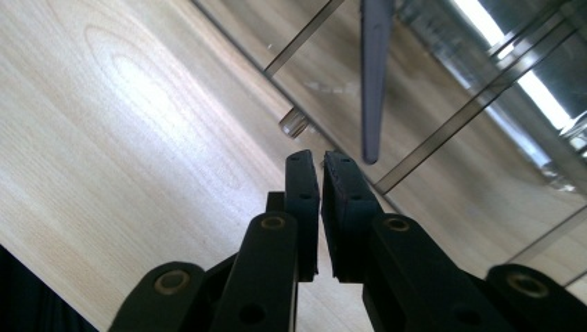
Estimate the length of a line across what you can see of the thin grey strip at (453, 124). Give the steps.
True size ≈ 13.2 cm
Opposite edges: (378, 189), (568, 26)
Size in pixels = √((568 - 378)² + (189 - 26)²) = 250 px
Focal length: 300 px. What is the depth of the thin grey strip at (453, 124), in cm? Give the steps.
Depth = focal length · true size / size in pixels = 300 · 13.2 / 250 = 15.8 cm
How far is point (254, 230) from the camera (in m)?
0.07
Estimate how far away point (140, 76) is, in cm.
17.1
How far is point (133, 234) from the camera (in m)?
0.18
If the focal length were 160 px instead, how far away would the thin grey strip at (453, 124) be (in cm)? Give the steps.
Depth = focal length · true size / size in pixels = 160 · 13.2 / 250 = 8.4 cm
